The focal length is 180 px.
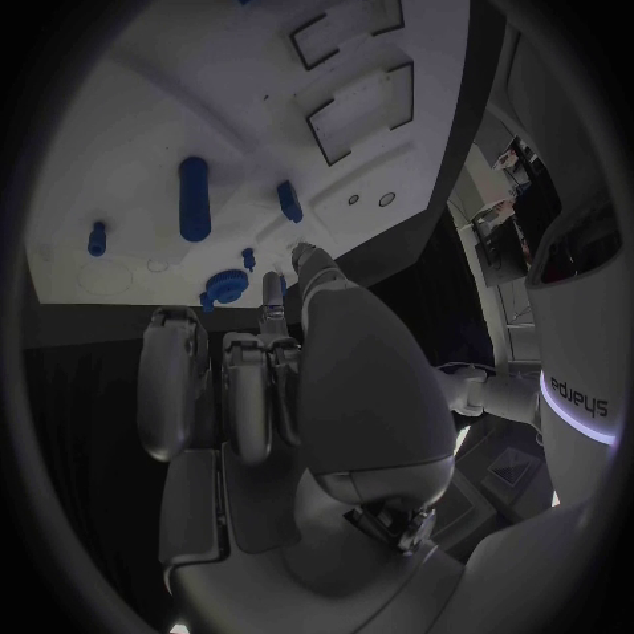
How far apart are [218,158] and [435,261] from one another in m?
1.44

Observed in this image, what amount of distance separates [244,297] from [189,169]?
0.26 metres

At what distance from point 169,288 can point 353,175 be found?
23.7 centimetres

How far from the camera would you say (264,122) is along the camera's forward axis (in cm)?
8.2

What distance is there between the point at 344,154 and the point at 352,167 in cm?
4.7

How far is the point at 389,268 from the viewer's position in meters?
0.57

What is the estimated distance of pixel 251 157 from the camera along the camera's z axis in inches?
3.57

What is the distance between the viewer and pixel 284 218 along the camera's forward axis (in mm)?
168

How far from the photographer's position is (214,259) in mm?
179

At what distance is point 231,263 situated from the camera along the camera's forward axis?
0.665ft

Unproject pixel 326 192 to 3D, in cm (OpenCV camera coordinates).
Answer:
(1.0, -9.7, 15.8)

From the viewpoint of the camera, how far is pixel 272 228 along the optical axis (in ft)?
0.57

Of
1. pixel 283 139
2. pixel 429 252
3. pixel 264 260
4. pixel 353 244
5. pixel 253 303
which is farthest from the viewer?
pixel 429 252

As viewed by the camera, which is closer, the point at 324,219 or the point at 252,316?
the point at 324,219

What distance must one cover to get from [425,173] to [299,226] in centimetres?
16.3

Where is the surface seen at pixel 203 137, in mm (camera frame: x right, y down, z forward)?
(-59, -75, 63)

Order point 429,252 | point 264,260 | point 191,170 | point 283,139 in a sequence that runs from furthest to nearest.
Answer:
point 429,252 → point 264,260 → point 283,139 → point 191,170

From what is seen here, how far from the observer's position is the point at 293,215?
13.7 cm

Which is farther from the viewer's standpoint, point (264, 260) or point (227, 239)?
point (264, 260)

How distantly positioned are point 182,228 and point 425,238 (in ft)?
1.66

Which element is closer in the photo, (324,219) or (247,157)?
(247,157)

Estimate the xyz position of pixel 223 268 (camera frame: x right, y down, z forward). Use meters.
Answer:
(-0.118, -0.049, 0.204)

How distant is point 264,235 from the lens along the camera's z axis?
0.18 meters
